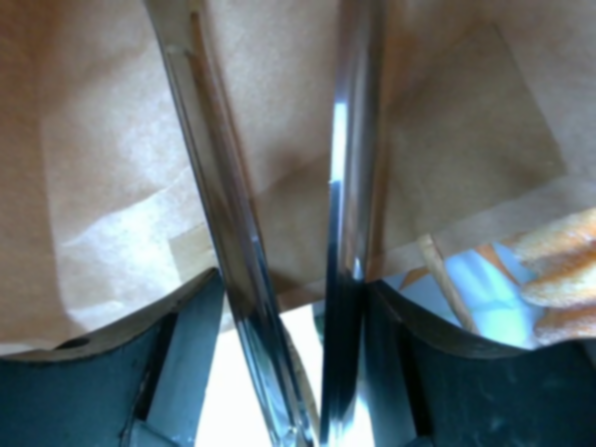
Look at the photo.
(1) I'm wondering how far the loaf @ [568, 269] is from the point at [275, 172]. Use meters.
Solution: Approximately 0.104 metres.
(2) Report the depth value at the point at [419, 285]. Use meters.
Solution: Approximately 0.134 metres.
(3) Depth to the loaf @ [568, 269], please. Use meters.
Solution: Estimated at 0.108 metres.
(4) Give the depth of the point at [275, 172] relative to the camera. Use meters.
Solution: It's 0.147 metres away.
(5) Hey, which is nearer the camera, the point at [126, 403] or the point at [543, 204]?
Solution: The point at [126, 403] is nearer.
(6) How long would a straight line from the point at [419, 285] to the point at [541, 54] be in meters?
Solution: They're about 0.080 metres apart.
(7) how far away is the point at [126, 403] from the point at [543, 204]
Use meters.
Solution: About 0.120 metres.
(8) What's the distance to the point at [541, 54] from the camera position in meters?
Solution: Roughly 0.102 metres from the viewpoint.
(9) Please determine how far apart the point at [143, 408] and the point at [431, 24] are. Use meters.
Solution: It's about 0.133 metres.
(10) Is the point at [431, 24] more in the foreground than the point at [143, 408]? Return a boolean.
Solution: false
